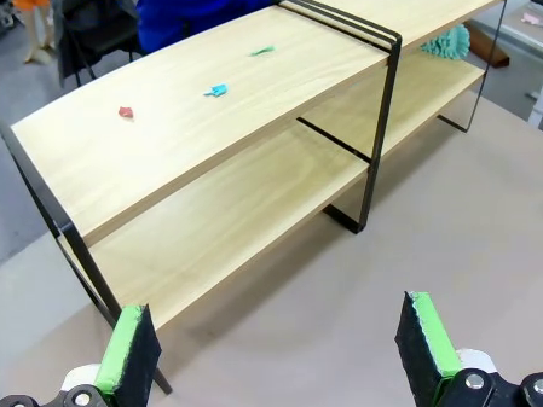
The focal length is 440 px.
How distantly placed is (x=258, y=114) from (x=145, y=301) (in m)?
0.24

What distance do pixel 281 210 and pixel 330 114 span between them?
0.22m

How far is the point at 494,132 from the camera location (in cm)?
92.6

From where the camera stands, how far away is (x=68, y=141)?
15.17 inches

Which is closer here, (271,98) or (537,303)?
(271,98)

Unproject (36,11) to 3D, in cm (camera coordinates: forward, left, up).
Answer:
(274.2, 176.2, 143.5)

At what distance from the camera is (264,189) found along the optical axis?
59.3 cm

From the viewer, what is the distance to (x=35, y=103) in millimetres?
2547

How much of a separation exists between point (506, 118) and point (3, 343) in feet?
6.10

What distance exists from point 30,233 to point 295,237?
1603 millimetres

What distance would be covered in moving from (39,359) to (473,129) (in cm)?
98.1

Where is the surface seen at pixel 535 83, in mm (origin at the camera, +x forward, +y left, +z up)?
(2727, -1927, 875)

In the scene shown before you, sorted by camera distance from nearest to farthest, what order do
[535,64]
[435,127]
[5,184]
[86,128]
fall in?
[86,128] → [435,127] → [5,184] → [535,64]

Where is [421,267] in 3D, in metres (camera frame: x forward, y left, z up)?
(0.689, -0.247, -0.106)

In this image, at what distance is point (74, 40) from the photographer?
68.60 inches

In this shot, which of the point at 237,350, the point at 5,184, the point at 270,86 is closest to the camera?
the point at 270,86

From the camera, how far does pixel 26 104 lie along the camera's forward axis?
255.0cm

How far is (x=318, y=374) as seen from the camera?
0.57 m

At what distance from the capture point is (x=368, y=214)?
70.2 centimetres

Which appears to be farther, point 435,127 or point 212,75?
point 435,127

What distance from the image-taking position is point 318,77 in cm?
44.6

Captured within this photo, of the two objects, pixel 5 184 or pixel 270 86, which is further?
pixel 5 184

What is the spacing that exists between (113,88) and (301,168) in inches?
11.34
